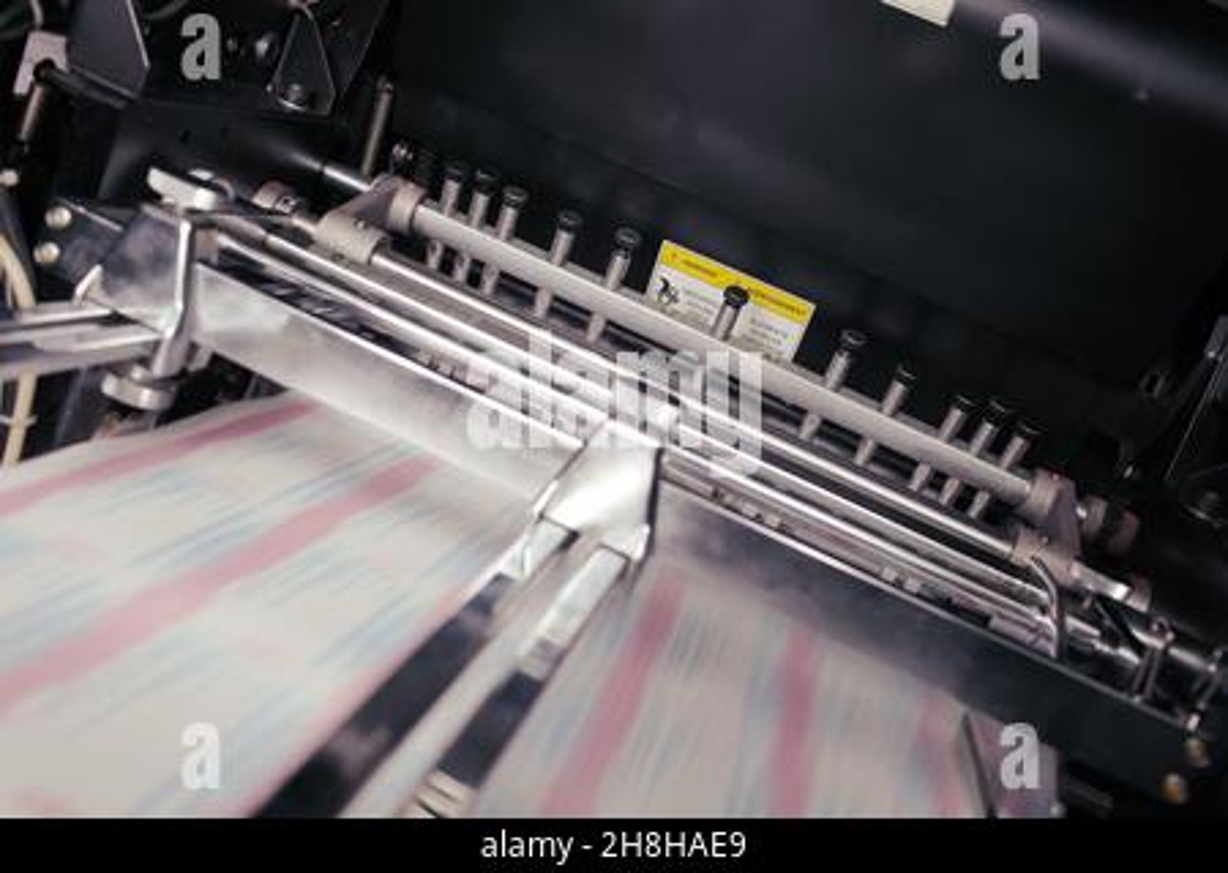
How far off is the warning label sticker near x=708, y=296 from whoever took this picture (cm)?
It's 92.3 cm away.
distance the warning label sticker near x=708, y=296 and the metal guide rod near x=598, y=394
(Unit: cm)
The distance is about 22.4 cm.
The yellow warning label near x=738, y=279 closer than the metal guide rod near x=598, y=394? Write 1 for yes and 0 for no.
0
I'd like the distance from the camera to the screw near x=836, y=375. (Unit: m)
Depth: 0.830 m.
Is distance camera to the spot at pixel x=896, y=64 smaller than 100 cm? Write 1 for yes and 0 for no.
1
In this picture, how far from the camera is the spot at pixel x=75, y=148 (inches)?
Roughly 29.3 in from the viewpoint.
